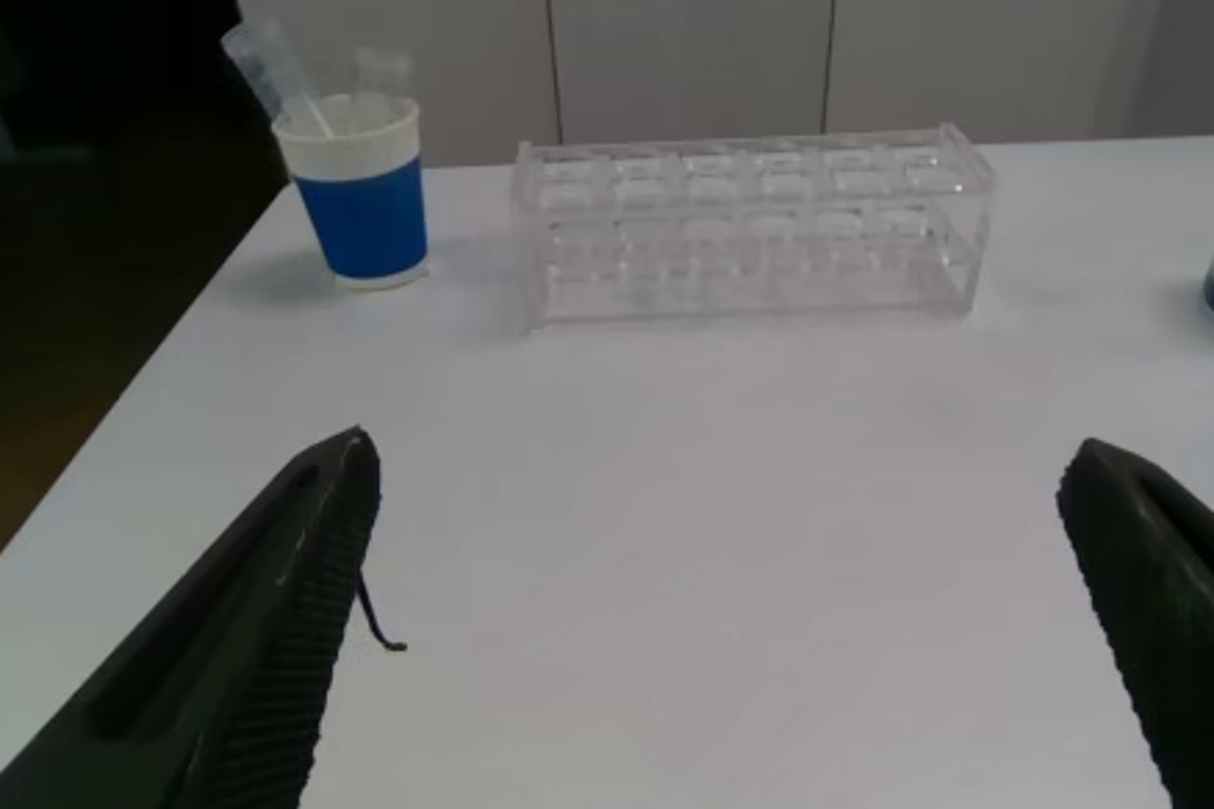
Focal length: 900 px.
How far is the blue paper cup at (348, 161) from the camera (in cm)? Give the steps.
Real size ≈ 10.6 cm
Edge pixels: (344, 94), (358, 285)
Size in pixels = √((358 - 344)² + (285 - 94)²) = 192 px
Depth = focal length · real size / size in pixels = 900 · 10.6 / 192 = 49.7 cm
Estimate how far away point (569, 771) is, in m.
0.278
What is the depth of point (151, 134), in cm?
300.3
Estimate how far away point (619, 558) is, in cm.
34.6
